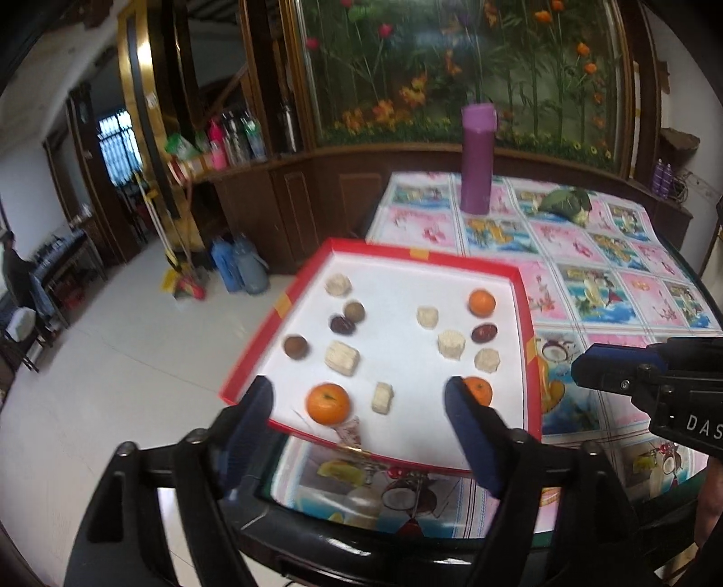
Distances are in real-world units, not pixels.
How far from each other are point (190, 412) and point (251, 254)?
0.932m

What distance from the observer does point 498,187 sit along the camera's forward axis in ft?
1.854

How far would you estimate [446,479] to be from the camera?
0.174 m

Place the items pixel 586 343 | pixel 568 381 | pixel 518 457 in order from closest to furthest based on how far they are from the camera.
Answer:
pixel 518 457
pixel 568 381
pixel 586 343

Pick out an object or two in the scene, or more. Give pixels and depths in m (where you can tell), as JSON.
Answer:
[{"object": "beige block", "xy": [382, 397], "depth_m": 0.211}, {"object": "fruit-print tablecloth", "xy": [633, 289]}, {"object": "red-rimmed tray", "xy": [524, 316], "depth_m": 0.266}]

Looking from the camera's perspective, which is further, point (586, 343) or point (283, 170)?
point (283, 170)

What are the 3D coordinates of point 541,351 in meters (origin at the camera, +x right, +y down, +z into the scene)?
(0.195, 0.050, 0.249)

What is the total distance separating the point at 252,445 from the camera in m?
0.084

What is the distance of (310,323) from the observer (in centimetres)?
30.1

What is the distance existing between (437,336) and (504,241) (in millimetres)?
257

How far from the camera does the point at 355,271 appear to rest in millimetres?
366

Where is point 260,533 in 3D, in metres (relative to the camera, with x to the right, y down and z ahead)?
(-0.075, 0.174, 0.149)

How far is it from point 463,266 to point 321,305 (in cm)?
18.9

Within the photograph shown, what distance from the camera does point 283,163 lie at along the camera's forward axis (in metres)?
1.293

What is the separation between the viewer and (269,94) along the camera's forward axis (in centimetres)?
116.9

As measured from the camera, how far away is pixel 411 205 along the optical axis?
53.9 cm

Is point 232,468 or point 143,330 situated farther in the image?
point 143,330

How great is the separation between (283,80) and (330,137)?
1.779ft
